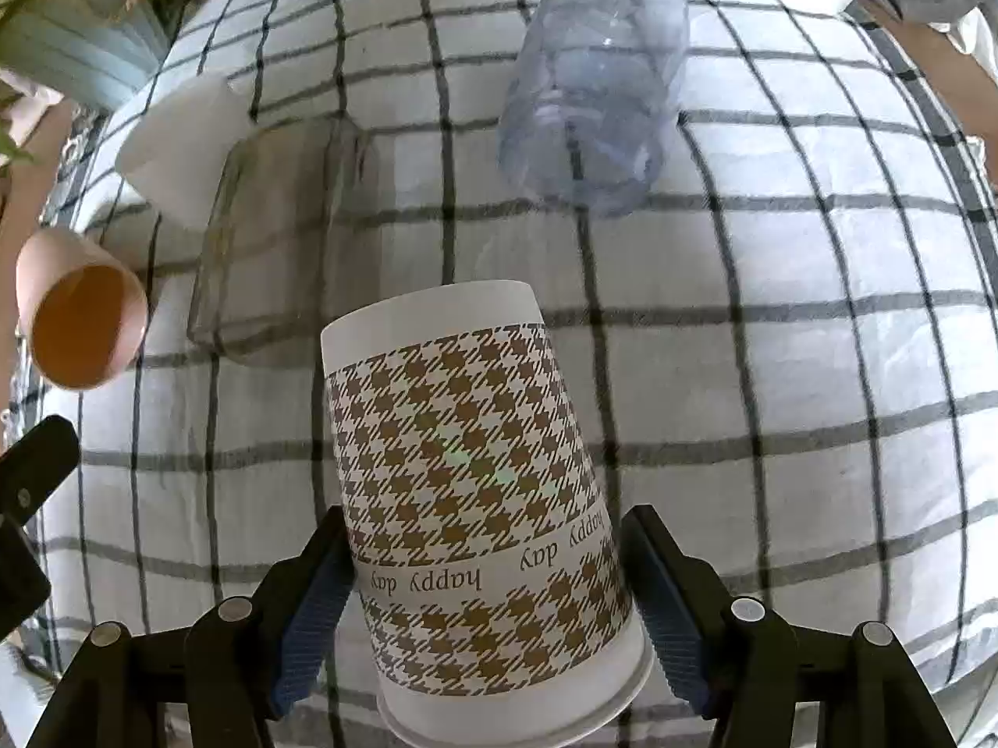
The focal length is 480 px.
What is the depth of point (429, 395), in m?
0.085
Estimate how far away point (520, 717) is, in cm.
7.6
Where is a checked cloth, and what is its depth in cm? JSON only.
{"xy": [801, 351], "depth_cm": 16.7}
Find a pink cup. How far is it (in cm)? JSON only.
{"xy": [82, 302], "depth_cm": 19.5}
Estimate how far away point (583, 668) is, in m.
0.080
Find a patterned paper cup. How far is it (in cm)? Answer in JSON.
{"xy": [506, 636], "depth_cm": 7.8}
